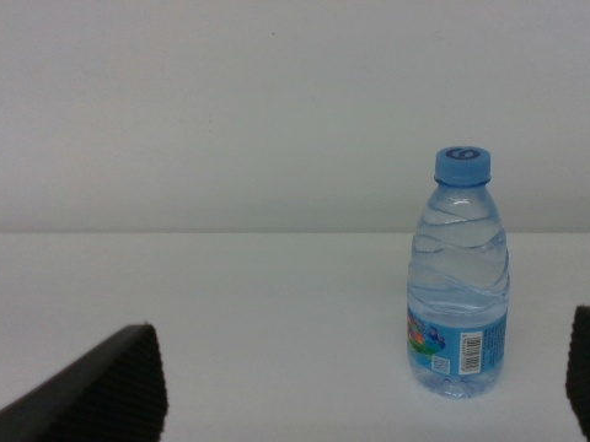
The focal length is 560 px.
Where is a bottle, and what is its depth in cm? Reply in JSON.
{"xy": [464, 289], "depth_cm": 33.9}
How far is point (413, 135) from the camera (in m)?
0.623
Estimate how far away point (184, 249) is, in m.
0.588
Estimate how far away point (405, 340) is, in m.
0.447
